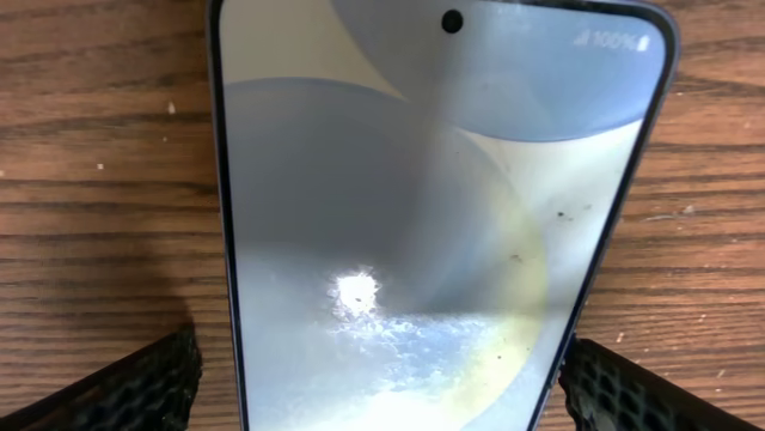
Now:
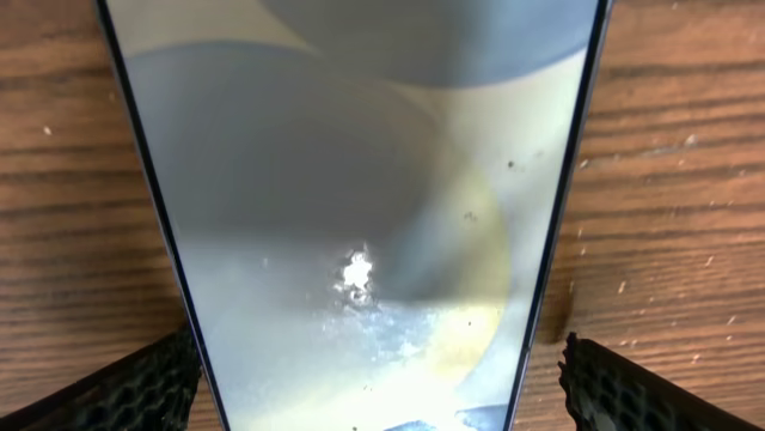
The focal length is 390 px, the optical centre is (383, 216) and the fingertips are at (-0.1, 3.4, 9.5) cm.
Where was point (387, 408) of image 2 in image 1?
out of view
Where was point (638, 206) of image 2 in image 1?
[639, 265]
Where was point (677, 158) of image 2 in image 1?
[676, 224]
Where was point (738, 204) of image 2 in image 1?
[730, 268]
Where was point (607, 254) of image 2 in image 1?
[608, 306]
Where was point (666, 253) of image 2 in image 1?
[663, 308]
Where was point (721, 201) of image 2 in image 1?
[715, 265]
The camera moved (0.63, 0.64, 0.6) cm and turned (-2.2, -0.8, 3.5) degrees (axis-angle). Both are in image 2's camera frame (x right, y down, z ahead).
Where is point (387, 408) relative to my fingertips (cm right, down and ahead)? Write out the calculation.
Match in image 1: out of view, so can't triangulate
Estimated depth ≈ 10.4 cm
Right of the camera = (x − centre x) × depth ÷ focal length = (387 − 383) × 10.4 ÷ 390 = 0.1 cm
Down from the camera = (y − centre y) × depth ÷ focal length = (408 − 216) × 10.4 ÷ 390 = 5.1 cm
Offset = (right, down, depth) − fingertips = (0.1, 5.1, 10.4) − (-0.1, 3.4, 9.5) = (0.2, 1.7, 0.9) cm
Between the fingers? no
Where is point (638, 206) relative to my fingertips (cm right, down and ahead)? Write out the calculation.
Match in image 1: (639, 265)
Lens distortion: small
With the camera's turn undone = (639, 265) rotated by (2.2, 0.8, -3.5) degrees = (648, 234)
Disparity in y = 234 − 206 = 28 px
Pixels from centre = 234 − 216 = 18 px
Depth = (focal length × move down − pixels from centre × move ahead) ÷ disparity = (390 × 0.64 − 18 × 0.6) ÷ 28 = (249.6 − 10.8) ÷ 28 = 238.8 ÷ 28 = 8.5 cm
Right of the camera = (x − centre x) × depth ÷ focal length = (638 − 383) × 8.5 ÷ 390 = 5.6 cm
Down from the camera = (y − centre y) × depth ÷ focal length = (206 − 216) × 8.5 ÷ 390 = -0.2 cm
Offset = (right, down, depth) − fingertips = (5.6, -0.2, 8.5) − (-0.1, 3.4, 9.5) = (5.7, -3.6, -1.0) cm
Between the fingers? no
